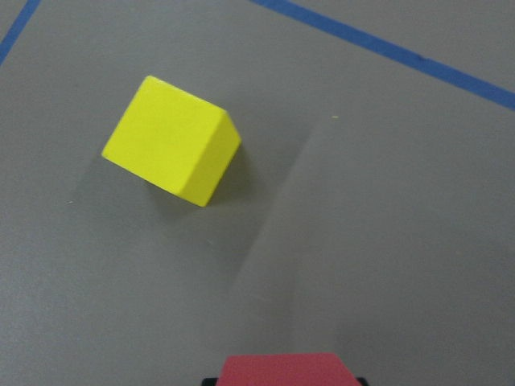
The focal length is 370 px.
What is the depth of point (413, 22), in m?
0.237
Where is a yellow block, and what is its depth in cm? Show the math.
Position in the image: (178, 141)
Opposite edges: (151, 183), (197, 98)
Size in the image = √((197 - 151)² + (183 - 98)²) = 97 px
True size ≈ 4.9 cm
Distance from the camera = focal length × true size / size in the image = 370 × 4.9 / 97 = 18.7 cm
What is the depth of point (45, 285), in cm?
24.3
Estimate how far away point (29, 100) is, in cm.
26.4
